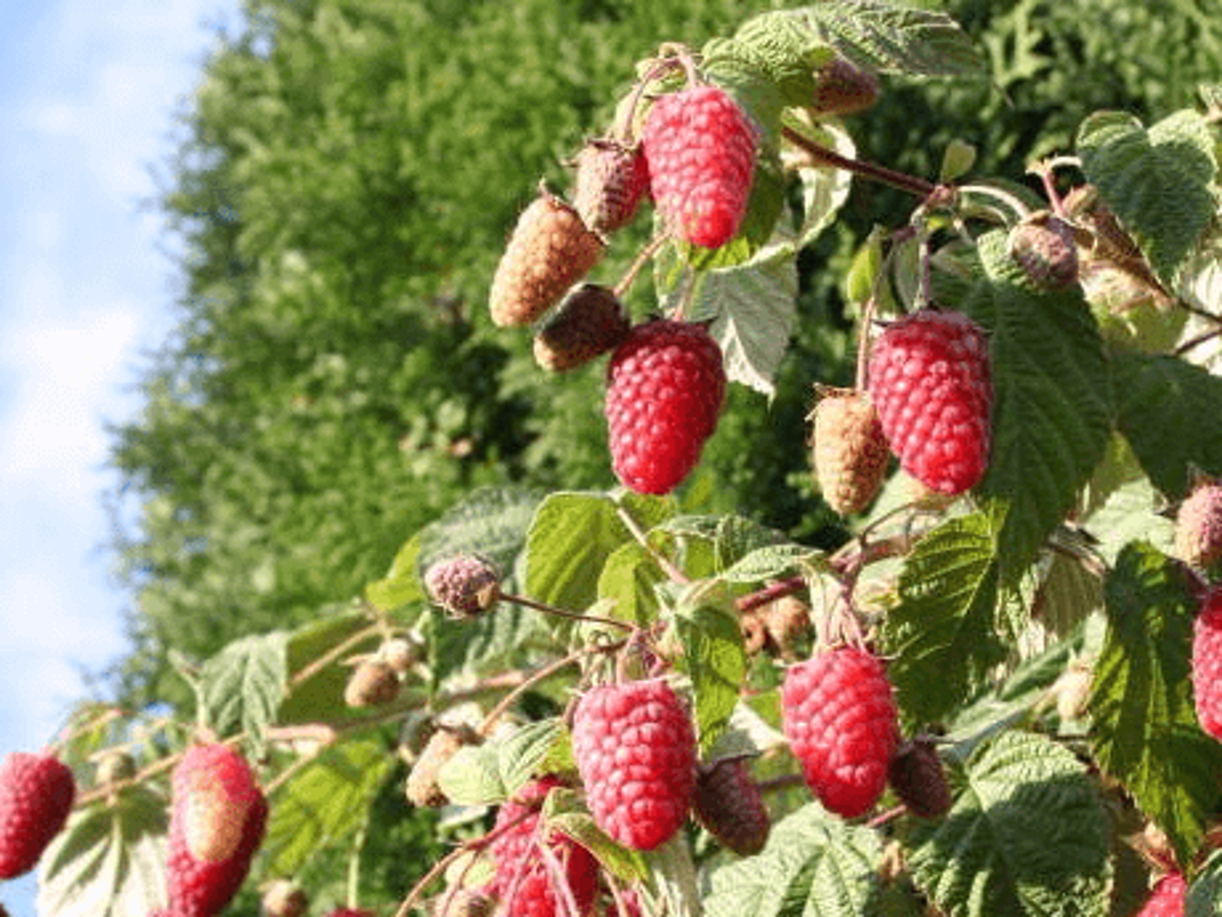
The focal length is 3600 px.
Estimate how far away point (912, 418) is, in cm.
61.5
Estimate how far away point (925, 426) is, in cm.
61.4
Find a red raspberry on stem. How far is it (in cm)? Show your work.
Location: (936, 397)
Edge pixels: (920, 312), (952, 493)
Size in pixels = √((952 − 920)² + (493 − 312)²) = 184 px
Actual size ≈ 3.1 cm
Distance = focal length × actual size ÷ size in pixels = 3600 × 3.1 ÷ 184 = 60.7 cm
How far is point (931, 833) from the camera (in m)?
0.681
